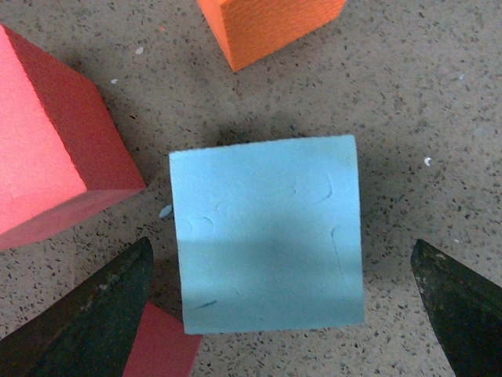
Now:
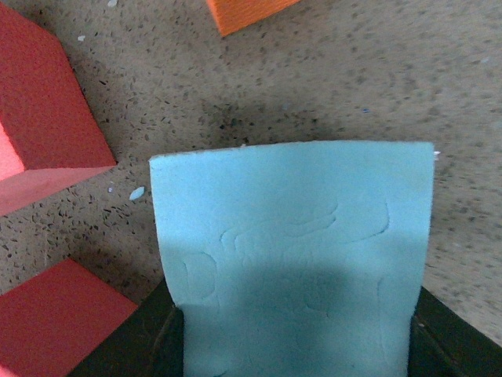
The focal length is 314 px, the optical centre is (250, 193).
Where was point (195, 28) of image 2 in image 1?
[210, 67]
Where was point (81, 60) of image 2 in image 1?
[114, 99]
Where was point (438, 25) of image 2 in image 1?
[418, 50]
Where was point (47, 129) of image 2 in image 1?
[97, 157]
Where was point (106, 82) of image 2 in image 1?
[135, 117]
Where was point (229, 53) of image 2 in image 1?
[240, 86]
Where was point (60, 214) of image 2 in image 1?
[98, 234]
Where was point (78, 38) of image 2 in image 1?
[111, 82]
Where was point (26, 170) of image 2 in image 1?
[87, 190]
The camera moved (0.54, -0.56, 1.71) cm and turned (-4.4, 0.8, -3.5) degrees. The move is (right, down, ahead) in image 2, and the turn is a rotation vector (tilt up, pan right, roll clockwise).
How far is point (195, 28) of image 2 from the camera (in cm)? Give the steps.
Same point in image 1: (210, 67)
Lens distortion: small
Corrected for the turn = (210, 67) rotated by (4.4, -0.8, 3.5) degrees = (213, 35)
Disparity in x = 213 - 195 = 18 px
Pixels from centre = 213 - 250 = -37 px
Depth = (focal length * move right - pixels from centre * move ahead) / disparity = (314 * 0.54 - (-37) * 1.71) / 18 = (169.56 - (-63.27)) / 18 = 232.83 / 18 = 12.9 cm
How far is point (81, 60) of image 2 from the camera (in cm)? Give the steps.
Same point in image 1: (114, 99)
Lens distortion: small
Corrected for the turn = (114, 99) rotated by (4.4, -0.8, 3.5) degrees = (112, 63)
Disparity in x = 112 - 81 = 31 px
Pixels from centre = 112 - 250 = -138 px
Depth = (focal length * move right - pixels from centre * move ahead) / disparity = (314 * 0.54 - (-138) * 1.71) / 31 = (169.56 - (-235.98)) / 31 = 405.54 / 31 = 13.1 cm
